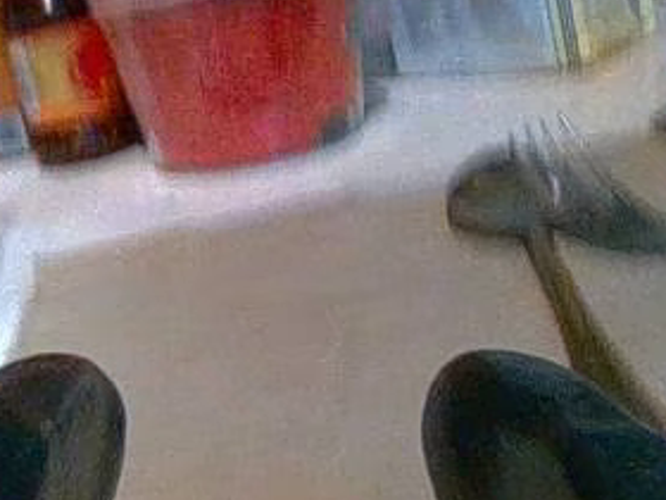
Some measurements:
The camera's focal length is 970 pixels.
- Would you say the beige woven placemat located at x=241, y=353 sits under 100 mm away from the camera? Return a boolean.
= False
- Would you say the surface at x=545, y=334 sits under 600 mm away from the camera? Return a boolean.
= True
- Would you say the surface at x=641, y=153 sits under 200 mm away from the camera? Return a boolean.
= False
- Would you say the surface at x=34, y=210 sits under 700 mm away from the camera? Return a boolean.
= True
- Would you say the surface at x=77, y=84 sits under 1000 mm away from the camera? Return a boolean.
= True
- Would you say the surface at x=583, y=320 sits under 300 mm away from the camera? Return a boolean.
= True
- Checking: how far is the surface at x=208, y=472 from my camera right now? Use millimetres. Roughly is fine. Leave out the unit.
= 196
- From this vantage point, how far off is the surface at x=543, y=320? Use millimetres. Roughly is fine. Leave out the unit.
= 237
